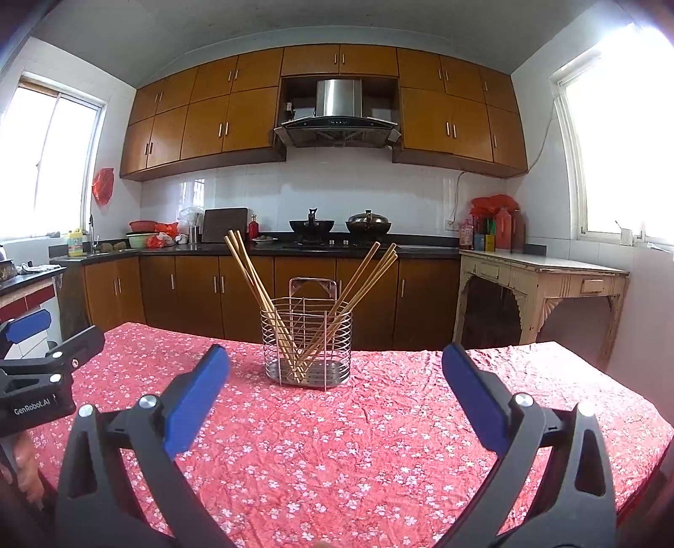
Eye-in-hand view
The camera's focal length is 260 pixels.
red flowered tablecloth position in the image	x=337, y=443
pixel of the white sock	white sock not found
